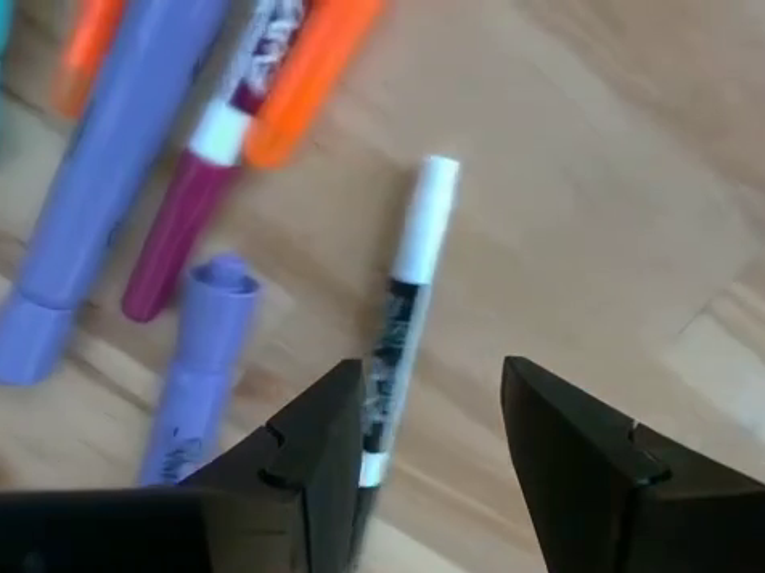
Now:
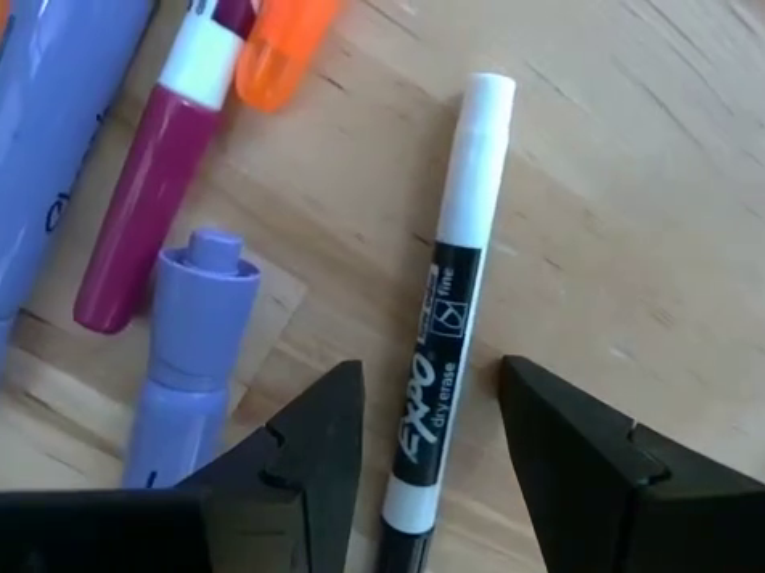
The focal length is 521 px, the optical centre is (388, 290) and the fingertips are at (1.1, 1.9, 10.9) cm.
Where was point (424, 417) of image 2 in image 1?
[377, 402]
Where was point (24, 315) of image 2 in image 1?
[86, 304]
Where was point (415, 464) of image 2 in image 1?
[369, 437]
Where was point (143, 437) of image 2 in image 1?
[170, 404]
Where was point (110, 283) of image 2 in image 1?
[148, 288]
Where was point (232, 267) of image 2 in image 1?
[239, 283]
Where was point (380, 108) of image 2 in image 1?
[353, 168]
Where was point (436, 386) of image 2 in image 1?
[387, 381]
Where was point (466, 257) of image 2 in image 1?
[413, 289]
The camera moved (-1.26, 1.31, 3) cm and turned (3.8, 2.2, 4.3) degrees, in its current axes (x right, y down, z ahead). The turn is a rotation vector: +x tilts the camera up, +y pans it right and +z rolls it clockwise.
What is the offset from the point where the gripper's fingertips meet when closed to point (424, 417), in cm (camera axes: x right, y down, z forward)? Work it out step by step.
In image 1: (377, 402)
Lens distortion: small
With the camera's turn undone = (377, 402) rotated by (-3.8, -2.2, -4.3) degrees = (367, 440)
Shift in x = 367 - 424 = -57 px
Pixels from centre = 367 - 388 = -21 px
Depth = (focal length · move right - pixels from centre · move ahead) / shift = (521 · (-1.26) - (-21) · 3) / (-57) = (-656.46 - (-63)) / (-57) = -593.46 / (-57) = 10.4 cm
Right of the camera = (x - centre x) · depth / focal length = (424 - 388) · 10.4 / 521 = 0.7 cm
Down from the camera = (y - centre y) · depth / focal length = (417 - 290) · 10.4 / 521 = 2.5 cm
From the fingertips = (right, down, depth) - fingertips = (0.7, 2.5, 10.4) - (1.1, 1.9, 10.9) = (-0.4, 0.6, -0.5) cm
Between the fingers? yes
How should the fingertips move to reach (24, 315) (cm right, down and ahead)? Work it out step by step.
In image 1: (86, 304)
Lens distortion: small
With the camera's turn undone = (86, 304) rotated by (-3.8, -2.2, -4.3) degrees = (60, 363)
Shift in y = 363 - 315 = 48 px
Pixels from centre = 363 - 290 = 73 px
Depth = (focal length · move down - pixels from centre · move ahead) / shift = (521 · 1.31 - 73 · 3) / 48 = (682.51 - 219) / 48 = 463.51 / 48 = 9.7 cm
Right of the camera = (x - centre x) · depth / focal length = (24 - 388) · 9.7 / 521 = -6.8 cm
Down from the camera = (y - centre y) · depth / focal length = (315 - 290) · 9.7 / 521 = 0.5 cm
From the fingertips = (right, down, depth) - fingertips = (-6.8, 0.5, 9.7) - (1.1, 1.9, 10.9) = (-7.9, -1.4, -1.2) cm
Between the fingers? no
